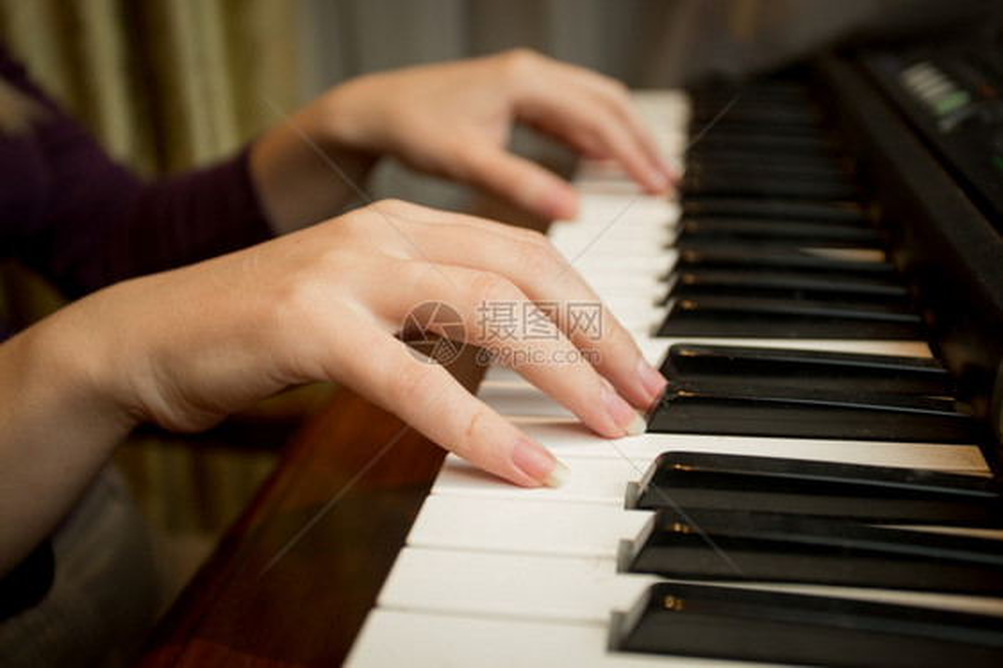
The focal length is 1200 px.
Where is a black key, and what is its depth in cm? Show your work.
Pixel: (809, 413)
Edges: (655, 406), (977, 424)
Apparent size = sqrt((977 - 655)^2 + (424 - 406)^2) = 323 px
Physical size: about 8.7 cm
Depth = focal length * physical size / apparent size = 1200 * 8.7 / 323 = 32.3 cm
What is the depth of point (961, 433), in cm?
31.8
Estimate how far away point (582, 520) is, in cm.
29.5
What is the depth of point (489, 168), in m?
0.475
